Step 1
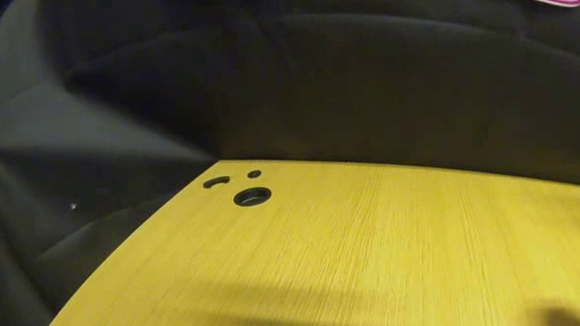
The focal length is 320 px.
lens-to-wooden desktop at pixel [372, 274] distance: 0.27 metres
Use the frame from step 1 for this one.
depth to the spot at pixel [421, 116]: 0.39 metres
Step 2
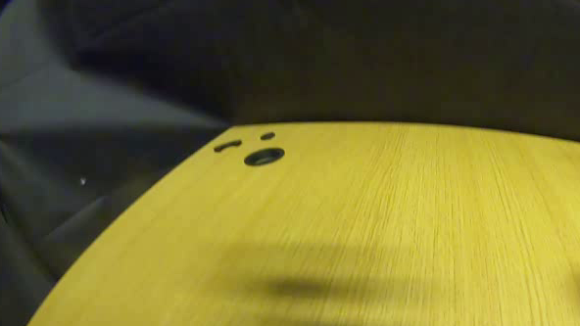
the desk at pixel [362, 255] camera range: 0.22 metres
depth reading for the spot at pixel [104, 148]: 0.50 metres
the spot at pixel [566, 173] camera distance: 0.28 metres
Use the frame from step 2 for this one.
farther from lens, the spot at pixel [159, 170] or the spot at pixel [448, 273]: the spot at pixel [159, 170]
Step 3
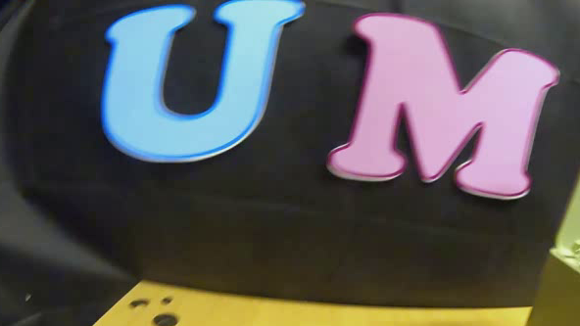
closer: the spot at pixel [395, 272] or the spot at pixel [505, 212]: the spot at pixel [505, 212]
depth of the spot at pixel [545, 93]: 0.41 metres
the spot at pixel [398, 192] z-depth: 0.48 metres
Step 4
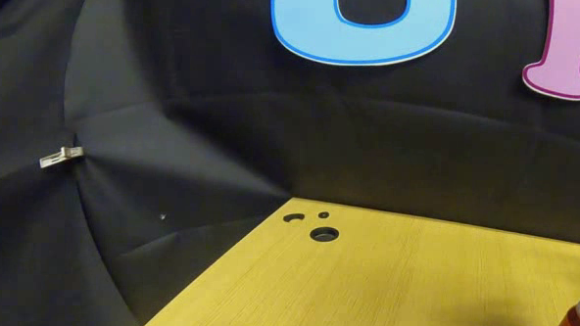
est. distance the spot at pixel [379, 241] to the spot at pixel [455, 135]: 0.25 metres
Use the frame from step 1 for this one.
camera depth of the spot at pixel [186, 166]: 0.55 metres
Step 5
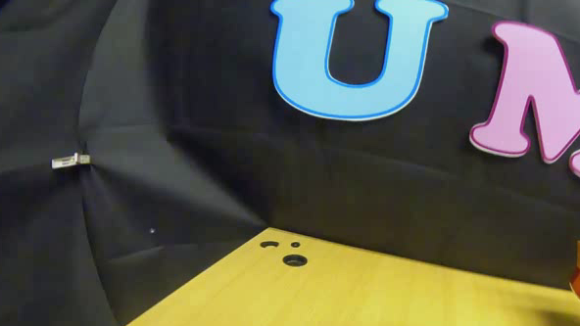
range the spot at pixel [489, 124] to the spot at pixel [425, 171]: 0.16 metres
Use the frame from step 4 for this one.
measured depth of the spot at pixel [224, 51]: 0.56 metres
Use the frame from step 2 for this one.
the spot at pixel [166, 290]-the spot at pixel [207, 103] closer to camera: the spot at pixel [166, 290]
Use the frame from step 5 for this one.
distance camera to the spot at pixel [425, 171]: 0.56 metres
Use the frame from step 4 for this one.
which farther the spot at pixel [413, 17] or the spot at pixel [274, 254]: the spot at pixel [274, 254]
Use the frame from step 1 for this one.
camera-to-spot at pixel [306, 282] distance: 0.27 metres
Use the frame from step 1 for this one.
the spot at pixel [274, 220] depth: 0.38 metres
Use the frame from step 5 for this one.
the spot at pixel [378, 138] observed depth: 0.58 metres
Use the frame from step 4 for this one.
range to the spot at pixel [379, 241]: 0.53 metres
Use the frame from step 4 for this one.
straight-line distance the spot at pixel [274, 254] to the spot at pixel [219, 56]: 0.43 metres
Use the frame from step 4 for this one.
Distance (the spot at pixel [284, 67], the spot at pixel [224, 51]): 0.13 metres
